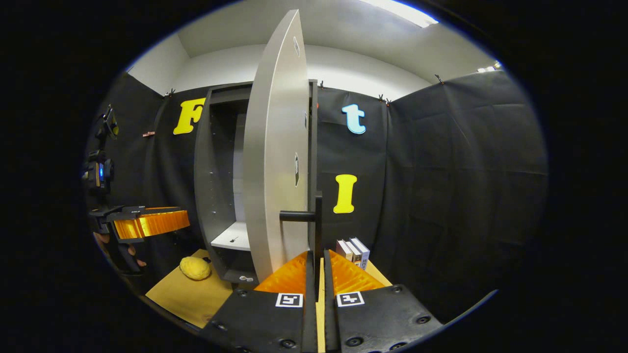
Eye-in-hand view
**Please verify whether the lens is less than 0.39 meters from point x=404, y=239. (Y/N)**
N

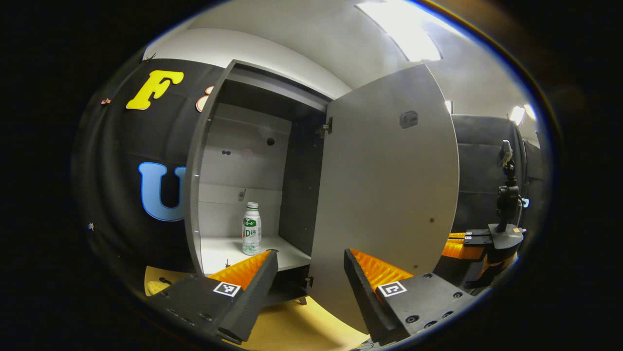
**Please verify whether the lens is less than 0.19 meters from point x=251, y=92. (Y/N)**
N

